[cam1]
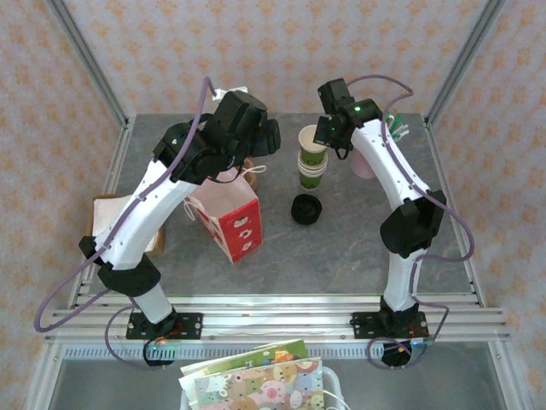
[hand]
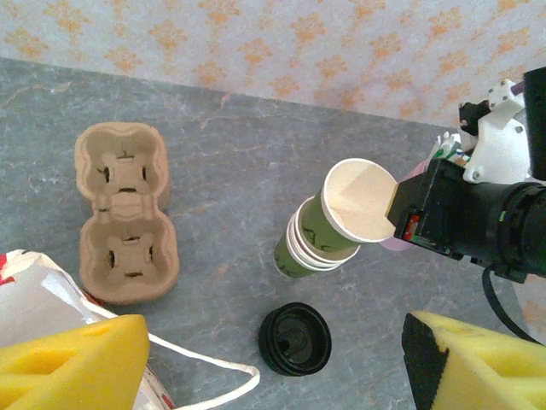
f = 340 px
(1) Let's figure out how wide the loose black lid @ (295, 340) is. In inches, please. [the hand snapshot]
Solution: 3.8 inches.
